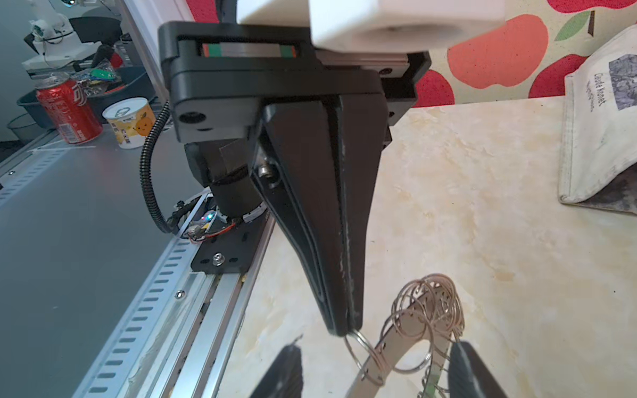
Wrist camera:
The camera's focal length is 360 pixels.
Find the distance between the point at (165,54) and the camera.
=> 115 mm
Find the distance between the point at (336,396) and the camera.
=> 319 mm
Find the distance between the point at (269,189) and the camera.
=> 161 mm
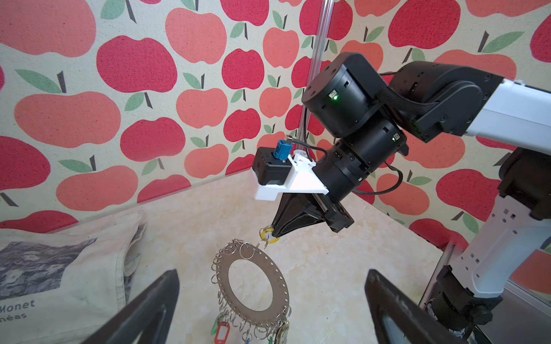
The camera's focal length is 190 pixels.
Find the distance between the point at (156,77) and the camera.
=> 564 mm
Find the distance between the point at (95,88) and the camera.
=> 490 mm
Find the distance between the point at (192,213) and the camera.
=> 643 mm
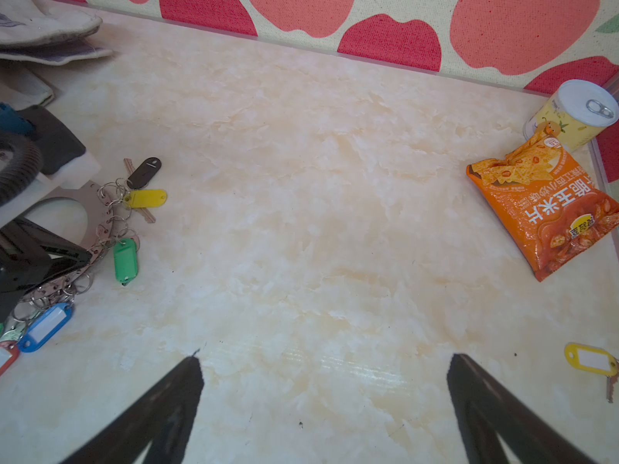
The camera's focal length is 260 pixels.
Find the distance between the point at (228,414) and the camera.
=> 249 mm
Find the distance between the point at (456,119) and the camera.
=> 376 mm
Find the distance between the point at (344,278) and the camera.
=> 292 mm
